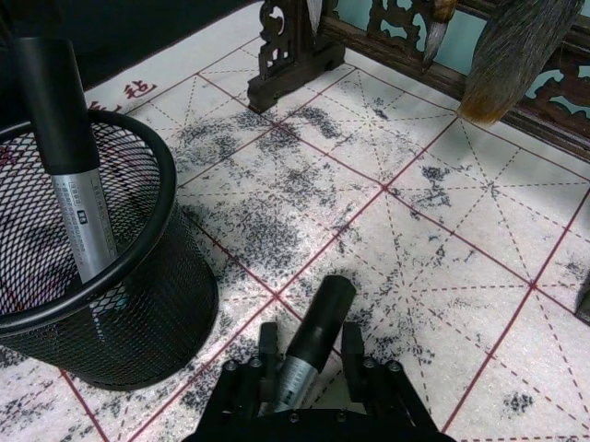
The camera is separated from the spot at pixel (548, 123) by 18.7 centimetres.
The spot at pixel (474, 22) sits 26.7 centimetres from the camera.
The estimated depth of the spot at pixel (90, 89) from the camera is 31.1 centimetres.
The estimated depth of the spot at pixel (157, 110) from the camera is 29.3 centimetres.
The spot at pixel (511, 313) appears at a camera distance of 19.1 centimetres.
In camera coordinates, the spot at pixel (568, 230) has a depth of 21.9 centimetres.
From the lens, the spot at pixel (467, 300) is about 19.5 centimetres away.
